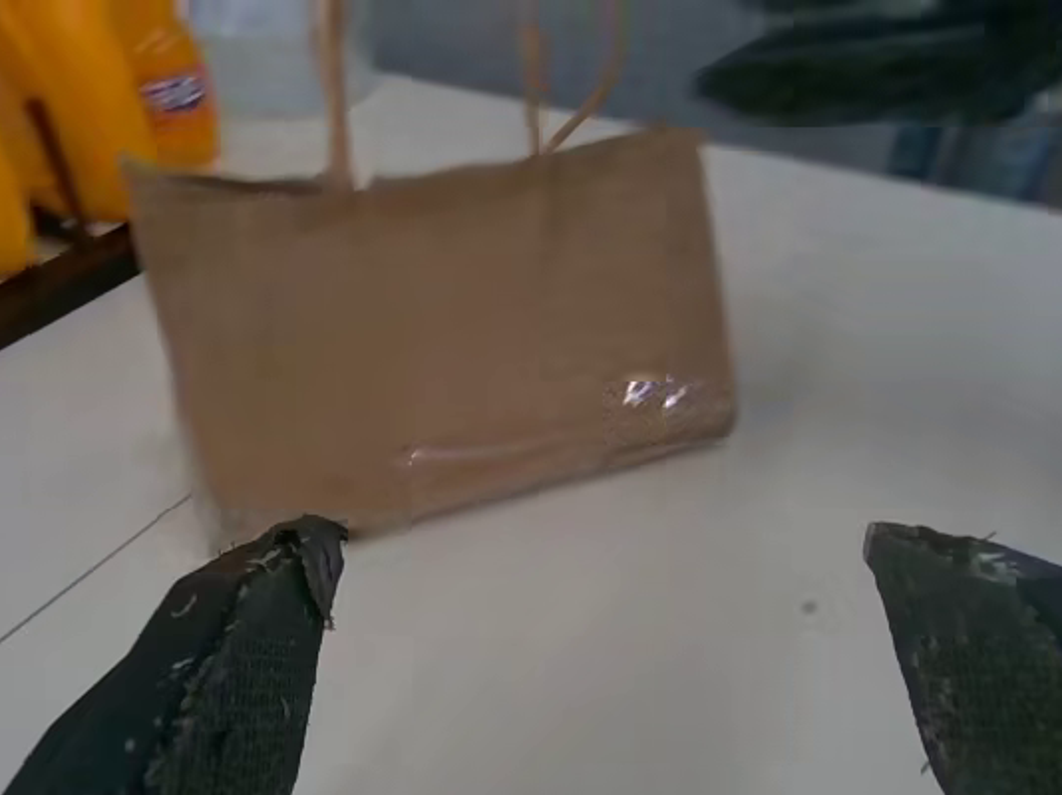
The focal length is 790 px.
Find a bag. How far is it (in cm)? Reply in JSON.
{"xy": [442, 338], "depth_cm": 28.5}
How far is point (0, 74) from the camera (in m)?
0.376
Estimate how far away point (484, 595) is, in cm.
26.9
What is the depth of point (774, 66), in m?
0.215
